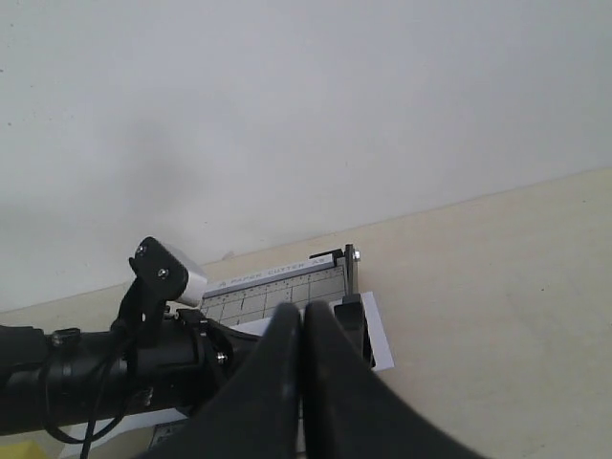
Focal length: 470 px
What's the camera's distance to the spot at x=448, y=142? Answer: 0.623 m
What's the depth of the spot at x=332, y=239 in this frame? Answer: 0.680 m
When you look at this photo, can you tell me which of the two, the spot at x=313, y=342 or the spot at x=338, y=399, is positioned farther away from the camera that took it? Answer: The spot at x=313, y=342
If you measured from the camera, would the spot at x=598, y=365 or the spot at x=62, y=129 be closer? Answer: The spot at x=598, y=365
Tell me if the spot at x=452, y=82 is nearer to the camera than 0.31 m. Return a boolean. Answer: False
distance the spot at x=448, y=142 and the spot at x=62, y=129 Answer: 0.516 m
